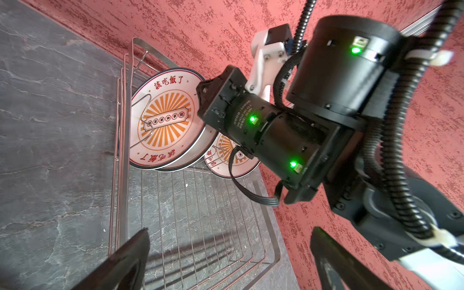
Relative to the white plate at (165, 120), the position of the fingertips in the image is lower.
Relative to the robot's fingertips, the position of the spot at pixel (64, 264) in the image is lower.
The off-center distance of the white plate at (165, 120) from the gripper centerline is 0.111 metres left.
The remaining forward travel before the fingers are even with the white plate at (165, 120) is 0.204 metres.
